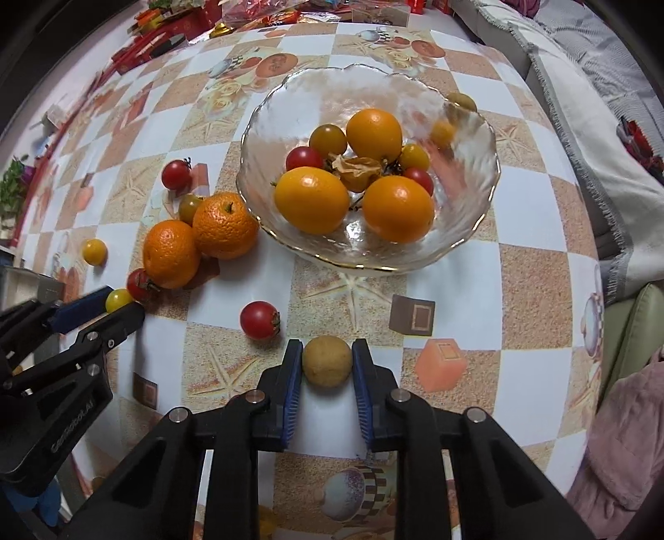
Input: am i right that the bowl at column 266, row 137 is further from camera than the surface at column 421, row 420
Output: yes
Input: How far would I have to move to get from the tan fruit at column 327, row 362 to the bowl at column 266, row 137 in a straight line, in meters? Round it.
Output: ~0.12 meters
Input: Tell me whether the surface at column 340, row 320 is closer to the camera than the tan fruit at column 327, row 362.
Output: no
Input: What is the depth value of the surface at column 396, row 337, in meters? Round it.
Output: ~0.13 meters
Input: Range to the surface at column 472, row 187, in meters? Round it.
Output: ~0.11 meters
